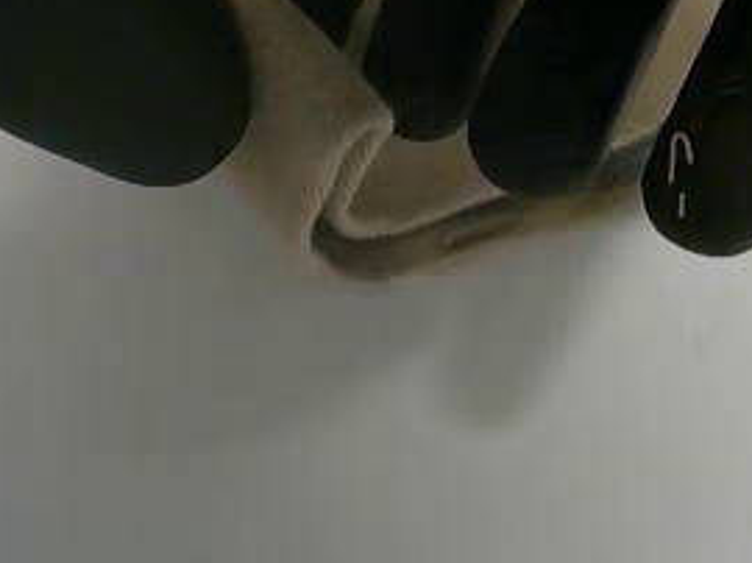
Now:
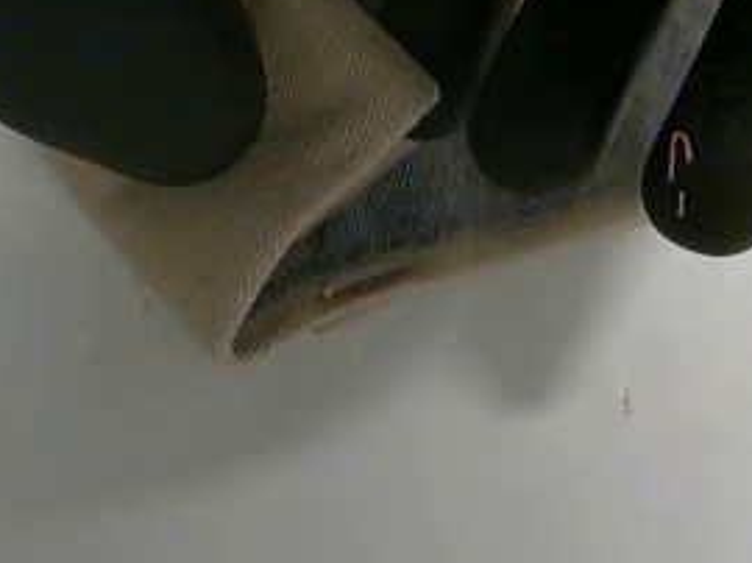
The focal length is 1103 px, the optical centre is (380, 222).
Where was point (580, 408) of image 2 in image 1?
[642, 356]
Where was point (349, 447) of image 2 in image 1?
[442, 382]
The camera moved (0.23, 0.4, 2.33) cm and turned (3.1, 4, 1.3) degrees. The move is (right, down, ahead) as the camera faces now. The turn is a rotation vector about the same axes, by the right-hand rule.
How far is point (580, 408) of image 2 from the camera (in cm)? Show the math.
In image 1: (642, 356)
Lens distortion: small
Corrected for the turn = (642, 356) rotated by (-3.1, -4, -1.3) degrees = (567, 410)
Disparity in x = 567 - 580 = -13 px
Pixels from centre = 567 - 380 = 187 px
Depth = (focal length × move right - pixels from centre × move ahead) / disparity = (1103 × 0.23 - 187 × 2.33) / (-13) = (253.69 - 435.71) / (-13) = -182.02 / (-13) = 14.0 cm
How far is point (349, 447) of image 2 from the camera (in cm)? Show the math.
In image 1: (442, 382)
Lens distortion: small
Corrected for the turn = (442, 382) rotated by (-3.1, -4, -1.3) degrees = (369, 443)
Disparity in x = 369 - 349 = 20 px
Pixels from centre = 369 - 380 = -11 px
Depth = (focal length × move right - pixels from centre × move ahead) / disparity = (1103 × 0.23 - (-11) × 2.33) / 20 = (253.69 - (-25.63)) / 20 = 279.32 / 20 = 14.0 cm
